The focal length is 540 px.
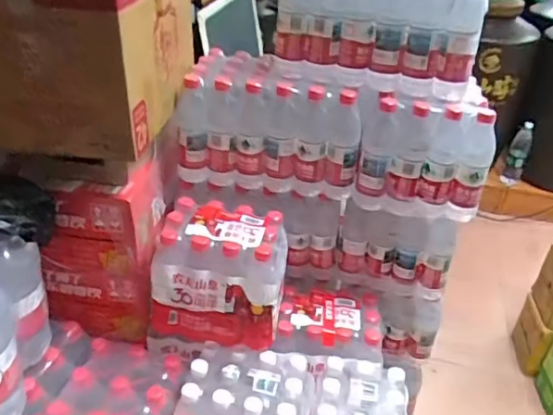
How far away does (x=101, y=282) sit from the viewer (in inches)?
44.86

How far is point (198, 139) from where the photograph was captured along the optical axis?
110.5 cm

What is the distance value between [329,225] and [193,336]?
1.223ft

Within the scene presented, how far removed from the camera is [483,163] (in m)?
1.012

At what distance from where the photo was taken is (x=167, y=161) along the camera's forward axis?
1134 millimetres

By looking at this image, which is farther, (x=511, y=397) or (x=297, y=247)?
(x=511, y=397)

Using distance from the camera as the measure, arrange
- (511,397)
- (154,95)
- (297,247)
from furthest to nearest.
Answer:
1. (511,397)
2. (297,247)
3. (154,95)

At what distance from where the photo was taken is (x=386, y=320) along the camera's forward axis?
1.287 m

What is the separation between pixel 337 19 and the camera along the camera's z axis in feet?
3.087

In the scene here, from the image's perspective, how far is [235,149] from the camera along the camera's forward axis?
110.3 centimetres

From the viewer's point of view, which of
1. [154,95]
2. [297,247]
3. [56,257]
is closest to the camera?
[154,95]

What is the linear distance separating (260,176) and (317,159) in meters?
0.125

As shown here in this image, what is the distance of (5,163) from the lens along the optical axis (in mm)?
1001

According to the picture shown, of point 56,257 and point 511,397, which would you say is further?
point 511,397

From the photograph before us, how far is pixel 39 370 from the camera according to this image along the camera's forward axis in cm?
104.1

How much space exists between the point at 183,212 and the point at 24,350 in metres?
0.408

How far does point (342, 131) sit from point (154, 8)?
41.1cm

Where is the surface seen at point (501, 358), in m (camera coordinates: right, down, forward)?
(0.838, 0.560, 2.016)

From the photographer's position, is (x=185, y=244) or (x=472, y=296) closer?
(x=185, y=244)

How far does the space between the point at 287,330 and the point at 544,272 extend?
1052 mm

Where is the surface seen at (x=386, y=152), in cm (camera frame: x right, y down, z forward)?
(20.9, -10.4, 102.5)

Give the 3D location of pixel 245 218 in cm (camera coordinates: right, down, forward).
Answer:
(-6.2, 2.1, 106.5)

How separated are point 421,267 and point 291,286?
0.951 ft
